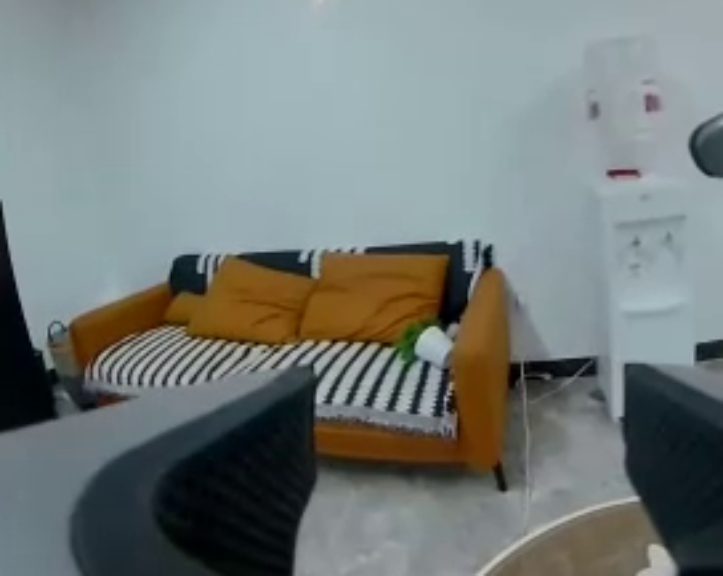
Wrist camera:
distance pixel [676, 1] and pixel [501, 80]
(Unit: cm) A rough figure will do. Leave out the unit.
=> 82
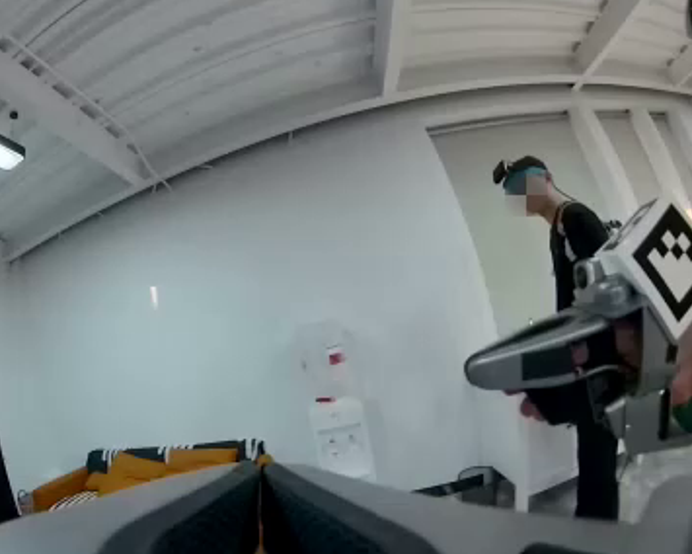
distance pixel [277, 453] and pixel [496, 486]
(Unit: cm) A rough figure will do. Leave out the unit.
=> 146
